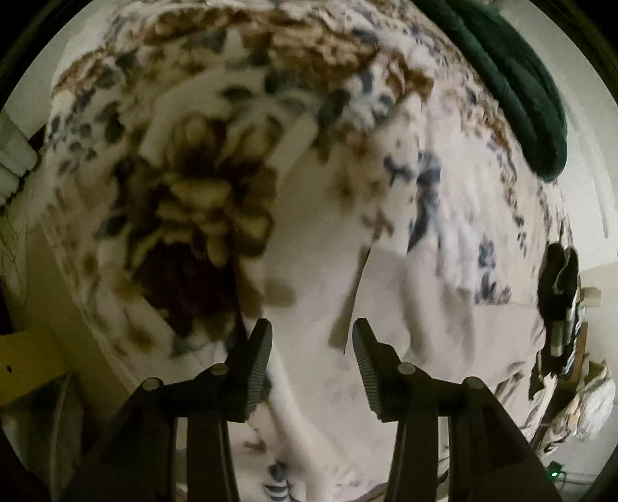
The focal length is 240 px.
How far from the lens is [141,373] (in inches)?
4.71

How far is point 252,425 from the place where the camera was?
0.139m

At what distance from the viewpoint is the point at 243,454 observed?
0.133 meters

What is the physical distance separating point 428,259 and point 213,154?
177mm

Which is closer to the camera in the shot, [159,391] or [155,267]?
[159,391]

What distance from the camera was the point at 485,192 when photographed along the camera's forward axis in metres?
0.229

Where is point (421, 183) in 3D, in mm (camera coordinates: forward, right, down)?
(183, 97, -68)

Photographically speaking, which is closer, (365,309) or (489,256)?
(365,309)

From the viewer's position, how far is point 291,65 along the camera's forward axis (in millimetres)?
156

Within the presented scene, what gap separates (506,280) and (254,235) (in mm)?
305

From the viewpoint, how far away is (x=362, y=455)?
0.155 metres

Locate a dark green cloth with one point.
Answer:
(514, 89)

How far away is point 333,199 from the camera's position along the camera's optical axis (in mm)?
155

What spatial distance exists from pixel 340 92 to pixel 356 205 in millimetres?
110

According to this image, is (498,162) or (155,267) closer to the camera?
(155,267)

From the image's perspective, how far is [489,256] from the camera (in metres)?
0.215

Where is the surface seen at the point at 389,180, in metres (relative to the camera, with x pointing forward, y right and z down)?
(0.169, 0.061, -0.063)

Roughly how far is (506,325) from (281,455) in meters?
0.297
